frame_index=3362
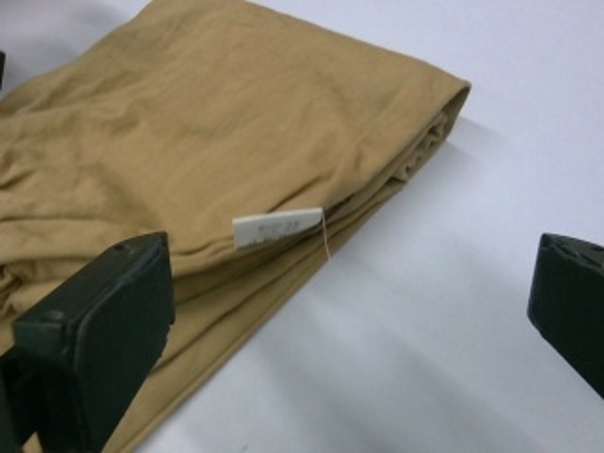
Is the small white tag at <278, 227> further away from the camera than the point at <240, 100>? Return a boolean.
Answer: false
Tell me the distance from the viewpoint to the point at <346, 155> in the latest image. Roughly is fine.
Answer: roughly 6 in
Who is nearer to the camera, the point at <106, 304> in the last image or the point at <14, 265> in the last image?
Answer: the point at <106, 304> in the last image
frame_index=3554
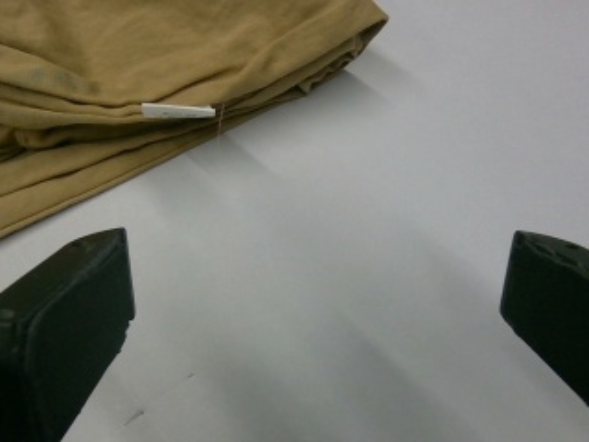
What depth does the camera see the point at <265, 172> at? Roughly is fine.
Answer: roughly 7 in
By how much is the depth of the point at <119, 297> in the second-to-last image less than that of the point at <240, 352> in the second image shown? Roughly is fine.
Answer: 2 in
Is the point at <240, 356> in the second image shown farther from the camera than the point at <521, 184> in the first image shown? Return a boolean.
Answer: false
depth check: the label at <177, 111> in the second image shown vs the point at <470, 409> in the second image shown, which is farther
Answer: the label at <177, 111> in the second image shown
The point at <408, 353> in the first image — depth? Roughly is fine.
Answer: roughly 5 in
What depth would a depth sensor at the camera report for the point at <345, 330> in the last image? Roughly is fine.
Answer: roughly 5 in
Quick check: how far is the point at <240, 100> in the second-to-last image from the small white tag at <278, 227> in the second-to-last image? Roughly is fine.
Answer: roughly 3 in
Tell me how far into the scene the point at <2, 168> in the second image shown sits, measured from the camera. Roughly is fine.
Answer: roughly 6 in
